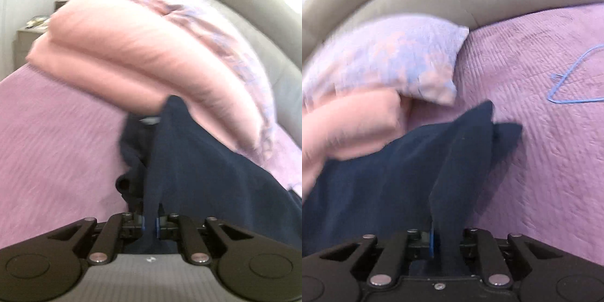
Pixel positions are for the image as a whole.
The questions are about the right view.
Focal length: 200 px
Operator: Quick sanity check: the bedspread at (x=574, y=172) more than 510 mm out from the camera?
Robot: no
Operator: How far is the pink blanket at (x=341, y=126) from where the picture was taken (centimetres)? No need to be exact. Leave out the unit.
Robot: 38
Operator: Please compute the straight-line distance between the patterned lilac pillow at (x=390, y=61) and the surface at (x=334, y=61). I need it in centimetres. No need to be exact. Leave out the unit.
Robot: 19
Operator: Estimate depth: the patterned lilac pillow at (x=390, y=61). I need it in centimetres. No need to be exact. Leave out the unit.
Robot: 37
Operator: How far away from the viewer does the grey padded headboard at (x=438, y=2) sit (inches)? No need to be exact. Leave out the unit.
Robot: 22
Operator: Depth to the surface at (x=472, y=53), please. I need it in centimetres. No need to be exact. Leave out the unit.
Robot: 52
